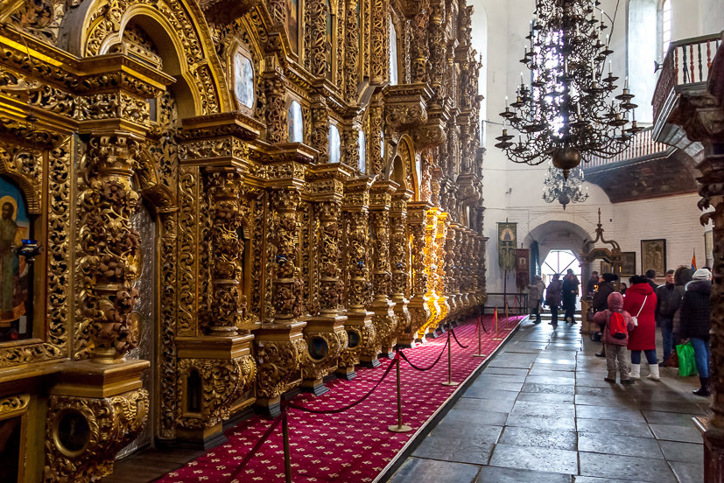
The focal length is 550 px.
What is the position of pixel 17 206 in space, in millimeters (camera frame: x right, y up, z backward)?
(-2437, 244, -3822)

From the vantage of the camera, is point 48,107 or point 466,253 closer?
point 48,107

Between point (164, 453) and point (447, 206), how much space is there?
1396 cm

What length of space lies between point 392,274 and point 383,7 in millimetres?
5522

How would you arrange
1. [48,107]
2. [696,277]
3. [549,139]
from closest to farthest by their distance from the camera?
[48,107] → [696,277] → [549,139]

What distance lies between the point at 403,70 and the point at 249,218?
748 cm

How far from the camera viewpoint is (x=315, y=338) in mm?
8204

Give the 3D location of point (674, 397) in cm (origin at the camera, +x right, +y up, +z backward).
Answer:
(460, -231, -821)

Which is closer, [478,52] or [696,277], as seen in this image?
[696,277]

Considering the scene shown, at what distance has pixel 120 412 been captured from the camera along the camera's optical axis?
12.9 feet

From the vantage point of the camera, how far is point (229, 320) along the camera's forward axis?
5645mm

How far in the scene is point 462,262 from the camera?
20.5 meters

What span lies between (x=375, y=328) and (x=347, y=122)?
12.6ft

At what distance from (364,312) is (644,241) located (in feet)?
55.3

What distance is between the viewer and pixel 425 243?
1472 centimetres

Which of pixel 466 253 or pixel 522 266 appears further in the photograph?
pixel 522 266

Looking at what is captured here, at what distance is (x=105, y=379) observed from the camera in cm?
384

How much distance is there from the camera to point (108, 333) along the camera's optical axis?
3977 millimetres

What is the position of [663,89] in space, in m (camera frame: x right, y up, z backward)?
(8.10, 4.08, -15.28)

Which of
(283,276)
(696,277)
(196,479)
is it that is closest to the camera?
(196,479)

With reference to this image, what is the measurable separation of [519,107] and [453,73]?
7.82 m

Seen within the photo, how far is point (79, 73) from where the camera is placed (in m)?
4.04

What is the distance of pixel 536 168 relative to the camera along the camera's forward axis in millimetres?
27517
